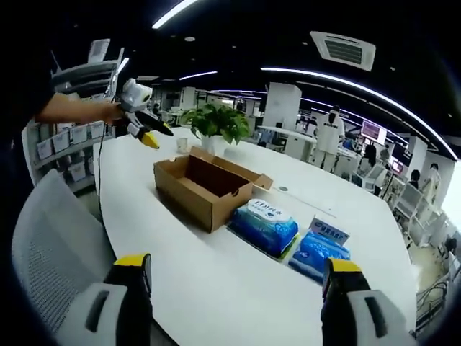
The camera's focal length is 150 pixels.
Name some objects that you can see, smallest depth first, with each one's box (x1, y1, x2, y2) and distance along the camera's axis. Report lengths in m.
- blue wet wipes pack: [289, 231, 350, 283], 0.262 m
- blue wet wipes pack: [228, 199, 298, 258], 0.309 m
- small white sign: [310, 218, 349, 246], 0.322 m
- small white sign: [248, 199, 290, 222], 0.354 m
- brown cardboard box: [190, 146, 273, 190], 0.459 m
- brown cardboard box: [154, 151, 253, 233], 0.506 m
- green potted plant: [181, 104, 250, 156], 0.732 m
- white cup: [176, 138, 188, 154], 0.829 m

